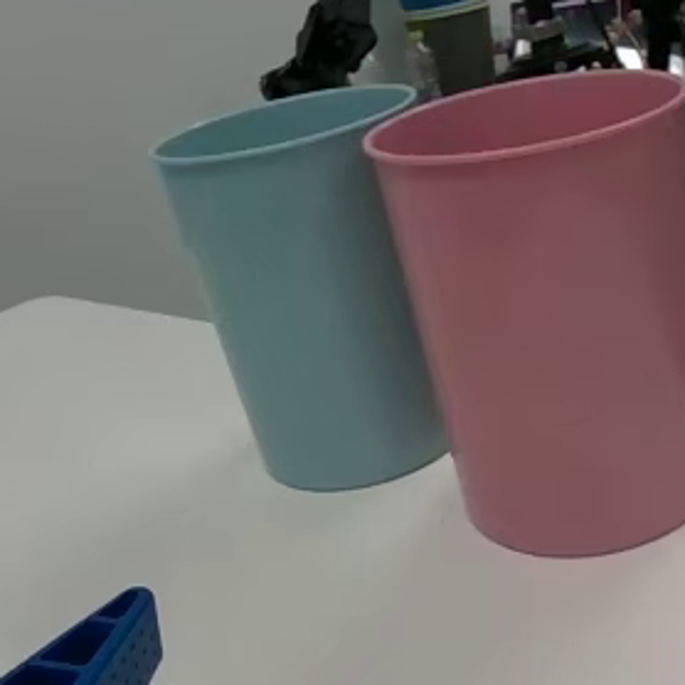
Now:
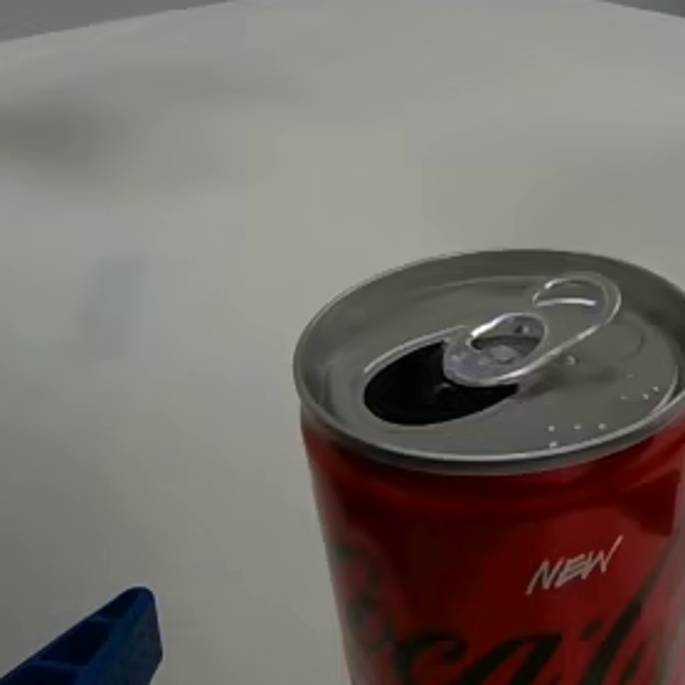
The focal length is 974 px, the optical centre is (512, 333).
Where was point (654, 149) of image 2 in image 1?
[150, 504]
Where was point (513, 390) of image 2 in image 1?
out of view
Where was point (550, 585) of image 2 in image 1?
out of view
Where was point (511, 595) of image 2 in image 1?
out of view
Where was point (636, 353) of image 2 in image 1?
out of view
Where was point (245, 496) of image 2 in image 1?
out of view
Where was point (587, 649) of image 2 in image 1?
out of view
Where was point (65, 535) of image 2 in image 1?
out of view
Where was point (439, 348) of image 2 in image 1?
out of view
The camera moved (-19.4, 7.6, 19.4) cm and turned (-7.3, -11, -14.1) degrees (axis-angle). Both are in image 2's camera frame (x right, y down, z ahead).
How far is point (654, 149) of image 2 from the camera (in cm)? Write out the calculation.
Same point in image 1: (150, 504)
Lens distortion: small
With the camera's turn undone = (150, 504) rotated by (7.3, 11, 14.1) degrees = (338, 308)
Parallax in x = 338 − 654 = -316 px
Pixels from centre = 338 − 512 = -174 px
Depth = (focal length × move right − pixels from centre × move ahead) ÷ parallax = (974 × (-19.4) − (-174) × 19.4) ÷ (-316) = (-18895.6 − (-3375.6)) ÷ (-316) = -15520 ÷ (-316) = 49.1 cm
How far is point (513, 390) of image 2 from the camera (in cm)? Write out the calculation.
Same point in image 1: out of view, so can't triangulate
Estimated depth ≈ 11.8 cm
